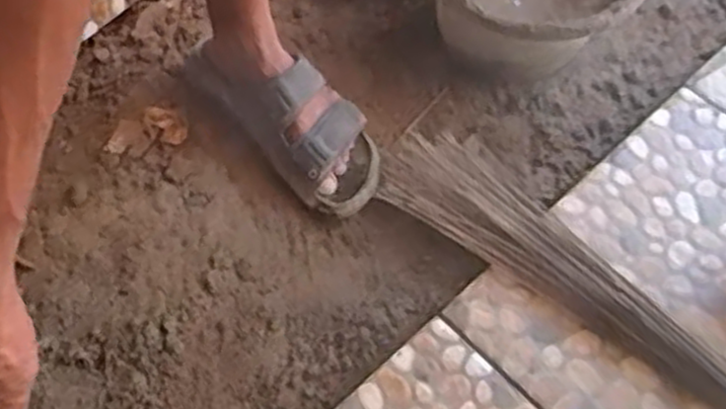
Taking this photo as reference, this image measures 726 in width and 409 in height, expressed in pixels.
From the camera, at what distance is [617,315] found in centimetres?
79.1

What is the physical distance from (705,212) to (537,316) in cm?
21.9

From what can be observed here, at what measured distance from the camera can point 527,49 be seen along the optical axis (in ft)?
2.806

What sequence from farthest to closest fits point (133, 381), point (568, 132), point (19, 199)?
point (568, 132) > point (133, 381) > point (19, 199)

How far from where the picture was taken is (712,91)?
0.965 m

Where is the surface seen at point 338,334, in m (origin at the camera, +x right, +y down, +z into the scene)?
(-0.029, 0.128, 0.797)

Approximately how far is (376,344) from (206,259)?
0.619ft

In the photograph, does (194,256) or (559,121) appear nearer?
(194,256)

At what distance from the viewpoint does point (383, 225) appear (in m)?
0.845

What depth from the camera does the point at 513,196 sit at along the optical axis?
83.8cm

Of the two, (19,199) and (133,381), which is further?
(133,381)

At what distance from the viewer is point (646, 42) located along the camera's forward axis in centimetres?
102.2

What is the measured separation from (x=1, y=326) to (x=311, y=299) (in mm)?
434

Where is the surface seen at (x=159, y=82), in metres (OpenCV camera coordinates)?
(-0.245, -0.147, 0.909)

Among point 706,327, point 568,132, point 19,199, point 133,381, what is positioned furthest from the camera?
point 568,132

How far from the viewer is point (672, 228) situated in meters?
0.871

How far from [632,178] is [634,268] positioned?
0.108 m

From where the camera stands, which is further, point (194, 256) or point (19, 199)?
point (194, 256)

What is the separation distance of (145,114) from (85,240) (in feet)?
0.541

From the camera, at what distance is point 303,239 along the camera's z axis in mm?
835

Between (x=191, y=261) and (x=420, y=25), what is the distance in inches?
16.42

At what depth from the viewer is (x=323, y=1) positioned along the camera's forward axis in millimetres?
1019

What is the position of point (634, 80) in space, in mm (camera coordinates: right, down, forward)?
(299, -144, 980)
